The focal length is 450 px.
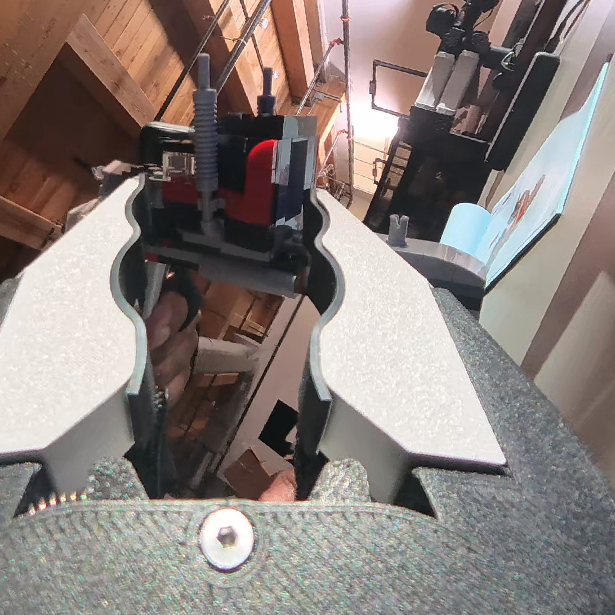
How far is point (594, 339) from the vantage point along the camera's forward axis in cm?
15.9

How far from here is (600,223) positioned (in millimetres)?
194

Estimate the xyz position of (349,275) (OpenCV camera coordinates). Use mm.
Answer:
(8, -8, 99)

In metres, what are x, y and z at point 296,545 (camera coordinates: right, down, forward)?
(-0.002, 0.025, 0.056)

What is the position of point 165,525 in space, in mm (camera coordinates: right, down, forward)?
(-17, 24, 55)

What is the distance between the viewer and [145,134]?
0.296 metres

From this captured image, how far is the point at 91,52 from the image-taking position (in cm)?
247.5

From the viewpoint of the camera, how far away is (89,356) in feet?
0.241

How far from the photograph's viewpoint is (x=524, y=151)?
46.9cm

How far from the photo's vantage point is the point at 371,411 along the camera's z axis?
0.247 ft

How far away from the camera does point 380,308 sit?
93 millimetres

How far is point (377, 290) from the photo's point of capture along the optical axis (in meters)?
0.097

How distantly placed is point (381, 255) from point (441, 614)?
6.7cm
